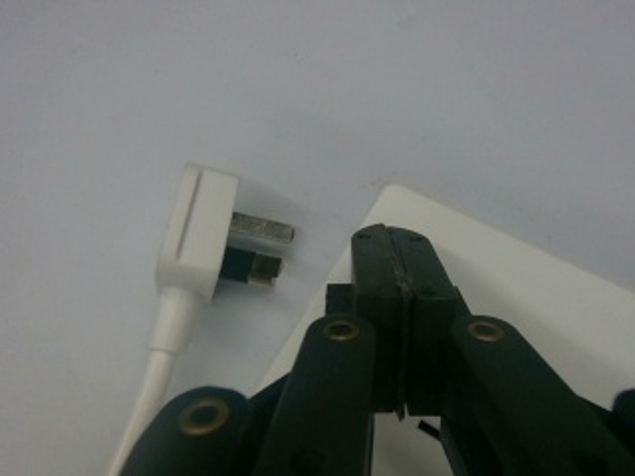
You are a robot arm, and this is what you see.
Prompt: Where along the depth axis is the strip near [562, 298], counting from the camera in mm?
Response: 103 mm

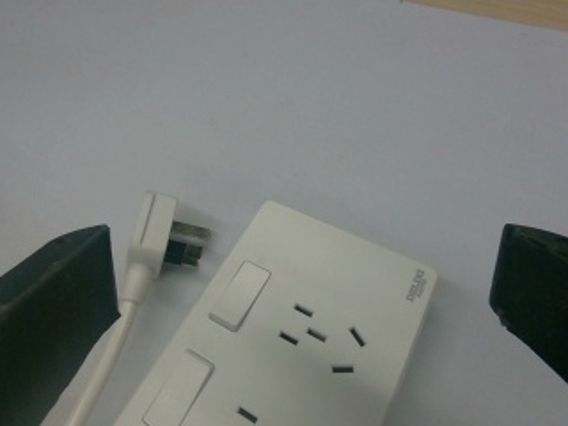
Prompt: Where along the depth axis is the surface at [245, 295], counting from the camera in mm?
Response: 160 mm

